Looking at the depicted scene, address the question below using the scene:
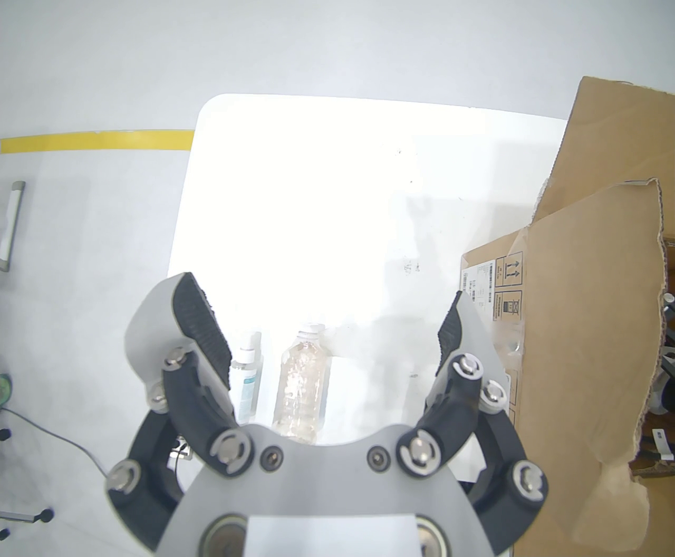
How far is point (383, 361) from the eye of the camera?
389mm

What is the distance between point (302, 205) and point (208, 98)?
113.8cm

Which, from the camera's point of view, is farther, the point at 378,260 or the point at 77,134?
the point at 77,134

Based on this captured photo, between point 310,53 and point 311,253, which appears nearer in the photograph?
point 311,253

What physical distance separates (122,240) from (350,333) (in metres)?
1.25

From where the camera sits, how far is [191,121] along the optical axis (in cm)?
113.2

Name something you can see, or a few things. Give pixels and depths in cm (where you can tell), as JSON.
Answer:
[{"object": "bench", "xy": [316, 185], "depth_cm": 42.4}, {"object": "pale grey palm plate", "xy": [316, 474]}]

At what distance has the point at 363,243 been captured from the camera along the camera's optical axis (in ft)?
1.34

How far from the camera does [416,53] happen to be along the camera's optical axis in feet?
3.46

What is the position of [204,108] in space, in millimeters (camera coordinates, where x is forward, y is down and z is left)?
(455, -323, 233)

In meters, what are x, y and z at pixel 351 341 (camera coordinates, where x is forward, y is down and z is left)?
(0.397, 0.094, -0.035)

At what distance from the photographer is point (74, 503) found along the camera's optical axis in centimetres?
103.3

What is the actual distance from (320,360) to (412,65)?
1312mm

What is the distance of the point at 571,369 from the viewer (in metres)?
0.17

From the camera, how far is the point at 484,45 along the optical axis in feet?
3.40

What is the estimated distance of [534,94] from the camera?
100.4 cm

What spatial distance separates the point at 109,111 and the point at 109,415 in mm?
1465

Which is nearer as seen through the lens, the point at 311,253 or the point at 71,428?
the point at 311,253
